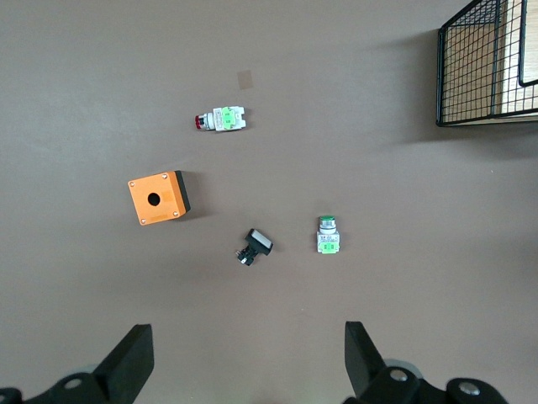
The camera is five hundred eighty-one millimetres above the table.
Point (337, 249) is twenty-seven millimetres above the table.
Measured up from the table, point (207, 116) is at twenty-five millimetres.
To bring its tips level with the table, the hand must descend four hundred thirty-one millimetres.
